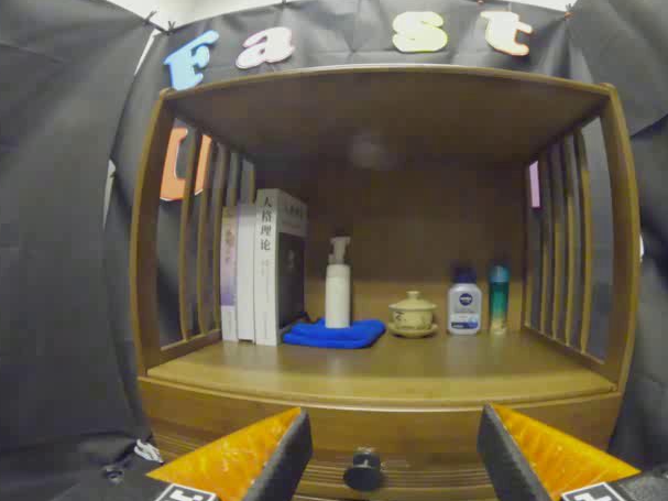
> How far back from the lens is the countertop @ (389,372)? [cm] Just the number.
39.7
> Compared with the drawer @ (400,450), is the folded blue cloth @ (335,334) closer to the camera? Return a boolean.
False
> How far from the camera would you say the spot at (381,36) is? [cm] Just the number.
102.8
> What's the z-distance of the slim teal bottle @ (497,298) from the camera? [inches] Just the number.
23.6
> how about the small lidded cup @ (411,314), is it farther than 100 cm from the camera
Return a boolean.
False
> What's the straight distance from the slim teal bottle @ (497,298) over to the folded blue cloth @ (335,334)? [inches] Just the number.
12.3
